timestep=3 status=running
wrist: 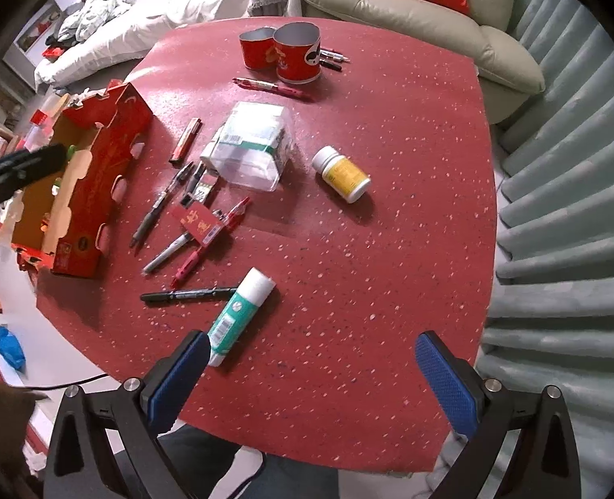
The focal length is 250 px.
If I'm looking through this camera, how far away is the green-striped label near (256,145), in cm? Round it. 22 centimeters
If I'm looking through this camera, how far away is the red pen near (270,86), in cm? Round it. 30 centimeters
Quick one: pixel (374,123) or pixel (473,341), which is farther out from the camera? pixel (374,123)
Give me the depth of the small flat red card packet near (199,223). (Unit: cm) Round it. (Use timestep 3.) 25 centimeters
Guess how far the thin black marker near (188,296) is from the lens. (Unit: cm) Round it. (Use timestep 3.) 25 centimeters
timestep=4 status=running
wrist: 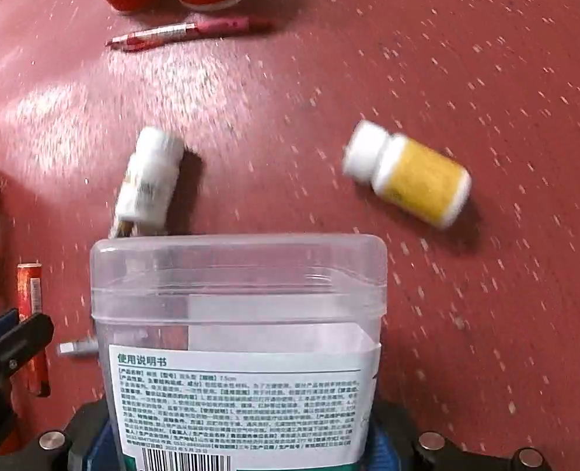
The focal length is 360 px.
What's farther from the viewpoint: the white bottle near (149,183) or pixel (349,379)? the white bottle near (149,183)
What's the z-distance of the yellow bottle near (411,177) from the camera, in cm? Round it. 17 centimeters
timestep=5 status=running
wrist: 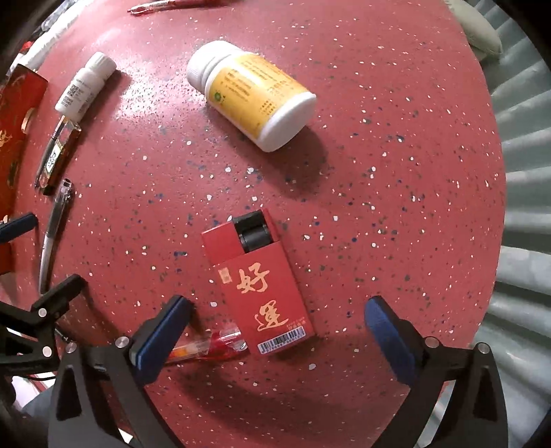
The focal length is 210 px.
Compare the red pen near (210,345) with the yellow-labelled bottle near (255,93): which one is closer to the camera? the yellow-labelled bottle
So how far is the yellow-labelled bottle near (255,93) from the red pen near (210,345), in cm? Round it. 14 centimeters
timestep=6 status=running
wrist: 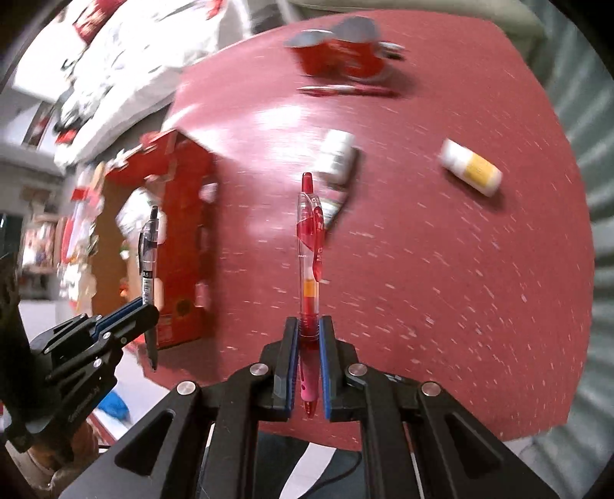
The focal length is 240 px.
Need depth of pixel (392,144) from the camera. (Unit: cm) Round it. 24 centimeters
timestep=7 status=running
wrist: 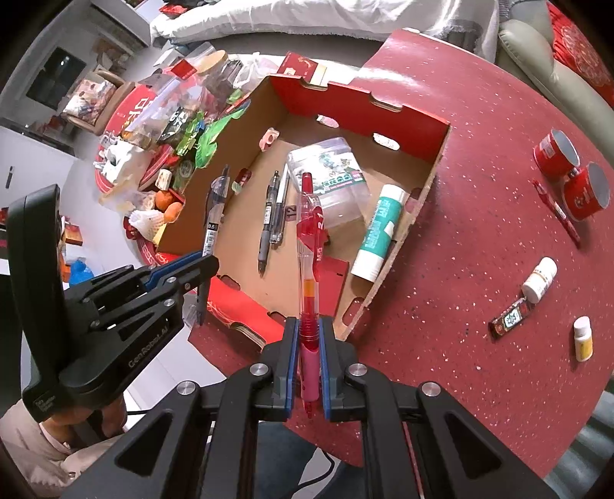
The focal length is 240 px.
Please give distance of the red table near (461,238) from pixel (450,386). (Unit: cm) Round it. 18 centimeters
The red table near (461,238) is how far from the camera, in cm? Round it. 24 centimeters
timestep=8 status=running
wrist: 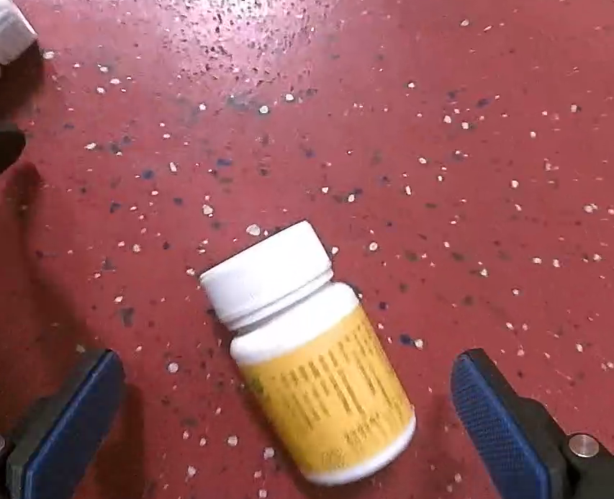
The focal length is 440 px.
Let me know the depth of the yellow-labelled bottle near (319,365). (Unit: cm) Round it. 10 centimeters
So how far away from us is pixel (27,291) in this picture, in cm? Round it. 13 centimeters
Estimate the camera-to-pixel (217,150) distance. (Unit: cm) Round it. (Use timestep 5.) 12 centimeters
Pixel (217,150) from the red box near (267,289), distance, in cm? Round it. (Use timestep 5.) 8 centimeters
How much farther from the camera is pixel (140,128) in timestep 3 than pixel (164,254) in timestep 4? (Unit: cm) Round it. 22 centimeters
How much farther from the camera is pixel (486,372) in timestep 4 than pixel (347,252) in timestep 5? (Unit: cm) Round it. 6 centimeters
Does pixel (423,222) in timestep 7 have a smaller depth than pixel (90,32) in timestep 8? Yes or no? no
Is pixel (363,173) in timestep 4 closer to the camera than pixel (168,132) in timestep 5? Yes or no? no
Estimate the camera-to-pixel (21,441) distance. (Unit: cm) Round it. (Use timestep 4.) 23 centimeters
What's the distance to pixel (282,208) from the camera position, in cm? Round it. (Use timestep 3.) 27 centimeters
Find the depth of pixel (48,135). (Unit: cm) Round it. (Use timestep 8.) 13 centimeters
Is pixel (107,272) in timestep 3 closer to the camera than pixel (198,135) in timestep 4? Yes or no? no
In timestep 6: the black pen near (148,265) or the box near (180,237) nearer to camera the black pen
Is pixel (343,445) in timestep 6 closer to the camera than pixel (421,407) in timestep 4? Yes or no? no
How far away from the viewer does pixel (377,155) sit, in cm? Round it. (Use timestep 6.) 25 centimeters
